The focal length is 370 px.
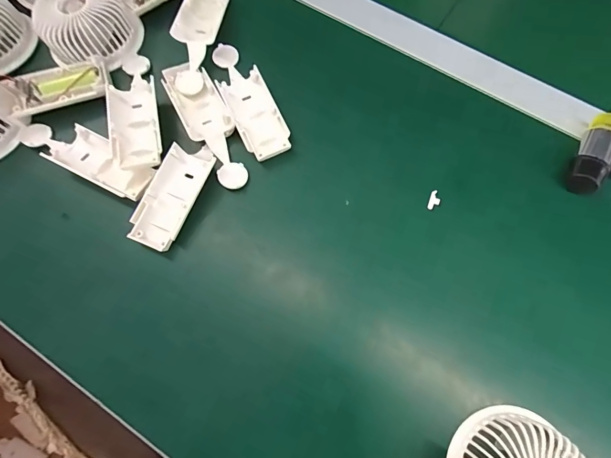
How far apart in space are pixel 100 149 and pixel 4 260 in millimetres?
165

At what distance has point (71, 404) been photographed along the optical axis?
1.341 feet

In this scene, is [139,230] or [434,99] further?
[434,99]

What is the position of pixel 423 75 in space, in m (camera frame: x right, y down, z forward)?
(0.130, -0.168, 0.396)

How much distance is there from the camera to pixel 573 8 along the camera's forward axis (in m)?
0.617

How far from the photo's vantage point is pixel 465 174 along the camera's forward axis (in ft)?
1.381

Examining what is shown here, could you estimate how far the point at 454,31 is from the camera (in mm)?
688

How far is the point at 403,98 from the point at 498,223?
0.594 feet

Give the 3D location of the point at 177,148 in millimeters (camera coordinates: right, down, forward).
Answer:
(-106, -68, 324)

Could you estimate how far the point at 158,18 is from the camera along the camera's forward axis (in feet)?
1.214

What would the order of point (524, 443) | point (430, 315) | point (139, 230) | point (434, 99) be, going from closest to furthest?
point (524, 443) < point (139, 230) < point (434, 99) < point (430, 315)

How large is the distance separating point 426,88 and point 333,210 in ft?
0.562

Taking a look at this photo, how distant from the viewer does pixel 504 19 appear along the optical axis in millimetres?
664

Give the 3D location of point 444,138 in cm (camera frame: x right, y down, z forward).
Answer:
(16.0, -10.4, 41.3)

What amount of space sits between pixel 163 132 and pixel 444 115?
0.291m

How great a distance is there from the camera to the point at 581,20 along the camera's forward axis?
0.623 m

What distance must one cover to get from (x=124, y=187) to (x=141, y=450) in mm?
308

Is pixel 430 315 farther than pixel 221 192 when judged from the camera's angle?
Yes

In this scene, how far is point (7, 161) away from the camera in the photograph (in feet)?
1.153

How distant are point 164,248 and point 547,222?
39.7 centimetres

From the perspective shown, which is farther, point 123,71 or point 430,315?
point 430,315

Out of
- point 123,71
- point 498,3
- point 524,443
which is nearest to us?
point 524,443

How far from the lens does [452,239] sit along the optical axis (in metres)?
0.429
